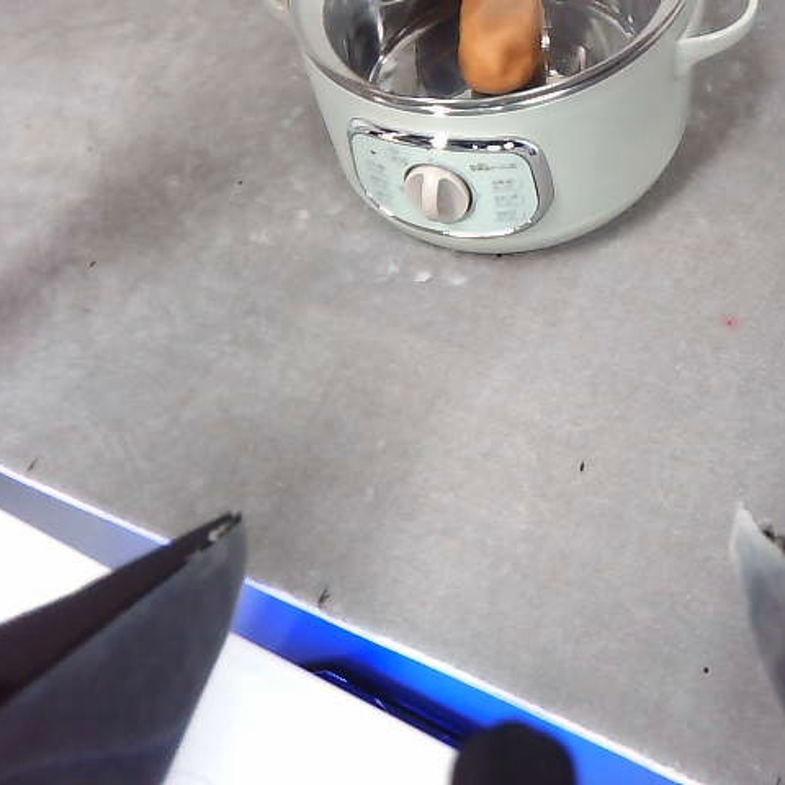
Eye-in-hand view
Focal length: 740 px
side offset from the gripper to the pot at (622, 148): 70 mm to the right
alignment offset from the gripper axis to the potato at (499, 41): 2 mm to the left, 108 mm up
tool tip to the potato at (499, 41) along axis: 387 mm
Hand cam up/down from the tool axis for the pot at (622, 148): up
